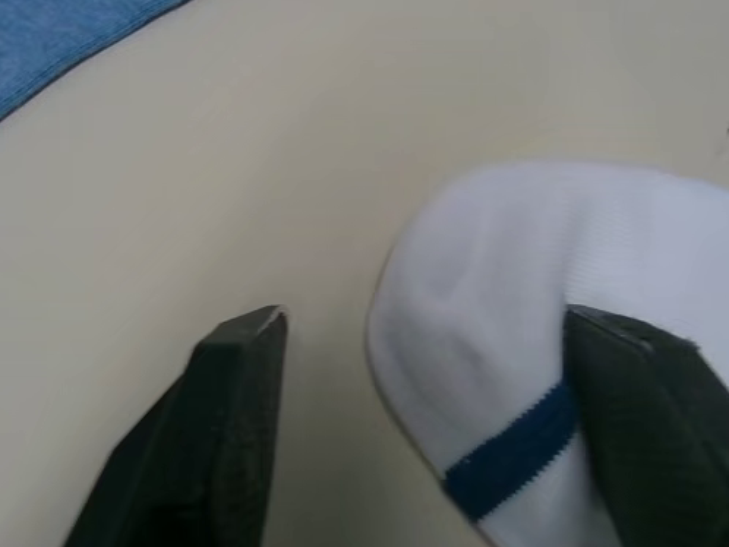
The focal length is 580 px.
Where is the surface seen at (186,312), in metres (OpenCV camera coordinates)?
(-0.034, 0.007, 0.112)

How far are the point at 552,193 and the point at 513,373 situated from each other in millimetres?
41

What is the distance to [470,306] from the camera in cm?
10.1

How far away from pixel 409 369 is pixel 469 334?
0.012 metres

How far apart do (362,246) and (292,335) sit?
2.2 cm

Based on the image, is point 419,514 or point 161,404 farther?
point 419,514

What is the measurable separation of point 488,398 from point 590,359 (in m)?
0.020

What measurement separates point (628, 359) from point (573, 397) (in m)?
0.017

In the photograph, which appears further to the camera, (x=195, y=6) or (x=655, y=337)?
(x=195, y=6)

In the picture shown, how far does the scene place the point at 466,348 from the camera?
0.097m

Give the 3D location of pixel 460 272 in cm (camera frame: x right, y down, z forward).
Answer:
(1.7, 0.0, 10.6)

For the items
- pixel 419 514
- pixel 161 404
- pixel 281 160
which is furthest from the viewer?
pixel 281 160

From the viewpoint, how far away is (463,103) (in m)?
0.135

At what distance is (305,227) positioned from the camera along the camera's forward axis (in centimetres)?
11.9

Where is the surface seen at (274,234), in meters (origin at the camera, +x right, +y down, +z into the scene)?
(-0.018, -0.008, 0.119)

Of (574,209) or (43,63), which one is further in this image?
(43,63)

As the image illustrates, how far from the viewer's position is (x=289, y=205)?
0.404 ft

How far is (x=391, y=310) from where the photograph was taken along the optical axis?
105mm

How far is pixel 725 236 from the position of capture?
0.110 meters

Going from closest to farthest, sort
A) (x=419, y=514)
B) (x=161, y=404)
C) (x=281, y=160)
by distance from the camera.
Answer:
(x=161, y=404), (x=419, y=514), (x=281, y=160)

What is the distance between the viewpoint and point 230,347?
0.243 feet

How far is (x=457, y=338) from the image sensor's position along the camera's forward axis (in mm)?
98
